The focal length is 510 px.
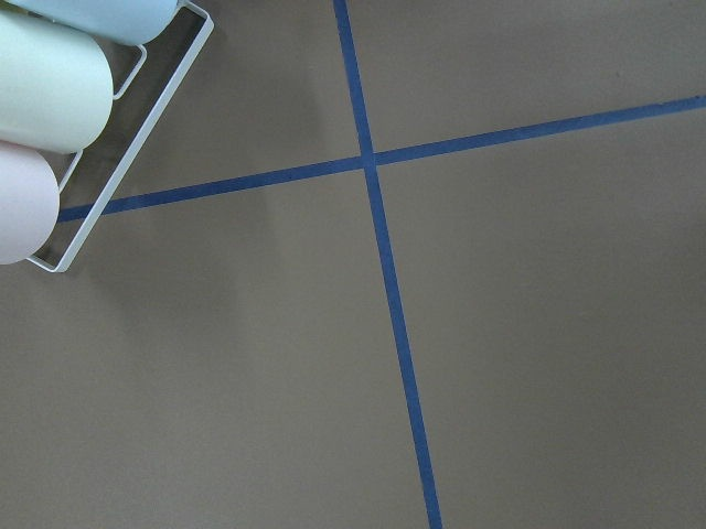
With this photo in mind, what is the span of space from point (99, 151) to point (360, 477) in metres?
0.324

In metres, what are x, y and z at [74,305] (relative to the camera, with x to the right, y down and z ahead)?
(-0.216, 0.030, 0.397)

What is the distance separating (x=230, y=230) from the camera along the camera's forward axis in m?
0.399

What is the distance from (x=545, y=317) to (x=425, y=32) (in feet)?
0.800

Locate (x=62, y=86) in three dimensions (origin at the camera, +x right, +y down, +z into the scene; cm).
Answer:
(-16.3, -10.1, 28.7)

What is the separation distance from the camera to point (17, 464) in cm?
39.4

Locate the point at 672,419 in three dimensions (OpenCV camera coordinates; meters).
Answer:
(0.251, 0.120, 0.401)

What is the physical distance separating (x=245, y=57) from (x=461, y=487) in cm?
37.6

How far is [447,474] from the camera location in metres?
0.399

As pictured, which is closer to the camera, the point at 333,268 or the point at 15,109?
the point at 15,109

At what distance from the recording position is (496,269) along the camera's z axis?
401 millimetres

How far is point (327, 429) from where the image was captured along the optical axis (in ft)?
1.306

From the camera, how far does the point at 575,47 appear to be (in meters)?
0.405

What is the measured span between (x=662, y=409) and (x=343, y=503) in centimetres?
26.0

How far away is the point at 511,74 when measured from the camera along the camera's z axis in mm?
404

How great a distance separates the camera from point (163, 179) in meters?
0.399

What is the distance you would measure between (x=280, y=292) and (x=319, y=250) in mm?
44

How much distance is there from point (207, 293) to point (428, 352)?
7.00 inches

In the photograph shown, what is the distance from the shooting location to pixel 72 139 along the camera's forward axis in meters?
0.306

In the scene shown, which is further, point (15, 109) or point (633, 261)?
point (633, 261)
